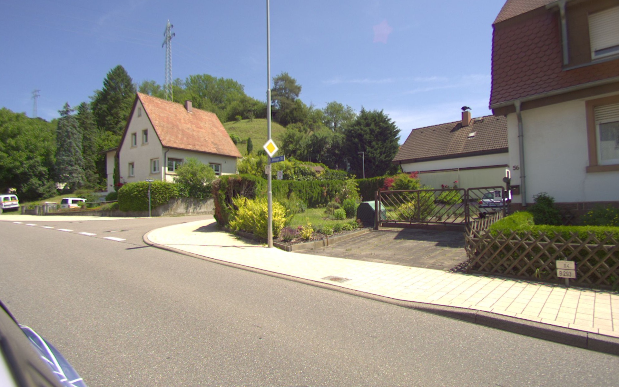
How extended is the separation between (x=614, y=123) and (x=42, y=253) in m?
15.9

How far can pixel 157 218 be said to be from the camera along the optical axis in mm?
25637

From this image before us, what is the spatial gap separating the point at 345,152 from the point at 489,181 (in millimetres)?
23398

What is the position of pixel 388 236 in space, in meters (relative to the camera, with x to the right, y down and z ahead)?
(2.80, 1.45, 10.77)

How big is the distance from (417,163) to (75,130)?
155 feet

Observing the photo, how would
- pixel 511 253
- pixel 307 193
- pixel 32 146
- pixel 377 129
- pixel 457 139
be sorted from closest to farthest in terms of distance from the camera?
1. pixel 511 253
2. pixel 307 193
3. pixel 457 139
4. pixel 377 129
5. pixel 32 146

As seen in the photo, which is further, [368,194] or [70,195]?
[70,195]

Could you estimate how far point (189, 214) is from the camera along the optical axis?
27247 millimetres

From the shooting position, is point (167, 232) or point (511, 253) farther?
point (167, 232)

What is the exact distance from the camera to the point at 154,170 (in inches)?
1163

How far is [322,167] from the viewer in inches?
1548

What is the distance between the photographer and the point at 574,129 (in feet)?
27.3

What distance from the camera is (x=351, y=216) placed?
1482cm

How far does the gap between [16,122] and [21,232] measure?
4080 centimetres

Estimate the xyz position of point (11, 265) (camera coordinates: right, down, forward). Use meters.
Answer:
(-6.76, 1.65, 7.42)

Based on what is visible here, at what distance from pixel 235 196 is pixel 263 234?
15.9 ft

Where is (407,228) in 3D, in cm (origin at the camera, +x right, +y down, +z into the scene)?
(370, 125, 1150)

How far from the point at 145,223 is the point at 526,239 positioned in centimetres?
2082

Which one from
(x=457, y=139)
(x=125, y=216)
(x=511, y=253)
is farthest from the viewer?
(x=457, y=139)

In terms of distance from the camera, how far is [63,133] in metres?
45.6

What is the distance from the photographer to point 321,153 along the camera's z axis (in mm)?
46755

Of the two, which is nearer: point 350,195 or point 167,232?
point 167,232

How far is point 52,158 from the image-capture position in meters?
48.6
